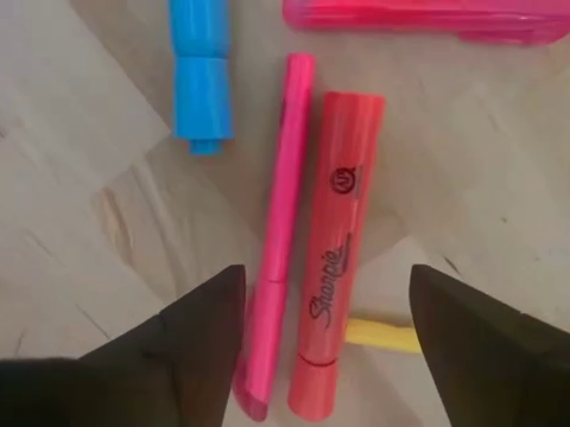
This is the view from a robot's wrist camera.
For it to be horizontally centred in the picture, the blue marker at (198, 18) would have to travel to the right.
Seen from the camera, the offset of the pink marker at (259, 354) from the blue marker at (198, 18) is 13 mm to the right, 104 mm down and 36 mm forward.
